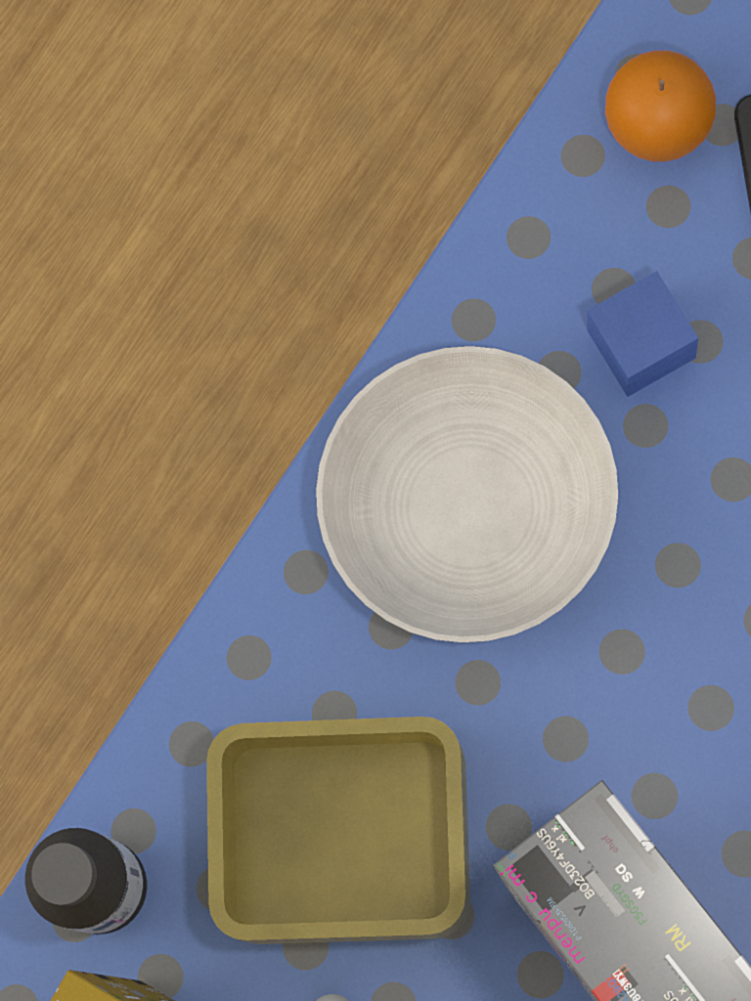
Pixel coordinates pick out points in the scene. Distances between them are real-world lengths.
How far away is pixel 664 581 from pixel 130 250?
108.7 cm

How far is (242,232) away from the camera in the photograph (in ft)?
7.976

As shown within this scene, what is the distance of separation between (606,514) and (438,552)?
0.096 metres

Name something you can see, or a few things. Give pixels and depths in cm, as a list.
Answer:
- bin [337,831]: 143.5 cm
- bottle [85,882]: 133.9 cm

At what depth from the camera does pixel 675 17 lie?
1511 mm

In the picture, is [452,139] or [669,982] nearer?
[669,982]

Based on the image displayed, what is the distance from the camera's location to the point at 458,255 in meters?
1.495

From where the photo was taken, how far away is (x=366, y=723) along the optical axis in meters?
1.396

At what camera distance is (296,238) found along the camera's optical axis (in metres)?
2.426

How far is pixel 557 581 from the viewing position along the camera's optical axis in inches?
56.42

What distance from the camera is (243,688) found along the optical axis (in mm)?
1457

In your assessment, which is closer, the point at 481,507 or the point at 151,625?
the point at 481,507

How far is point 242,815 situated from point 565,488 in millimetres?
243

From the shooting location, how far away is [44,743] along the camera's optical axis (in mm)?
2355

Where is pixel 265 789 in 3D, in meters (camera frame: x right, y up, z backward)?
(-0.058, -0.152, -1.443)

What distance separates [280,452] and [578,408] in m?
0.974

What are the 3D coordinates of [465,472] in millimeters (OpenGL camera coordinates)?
(49, 15, -1466)
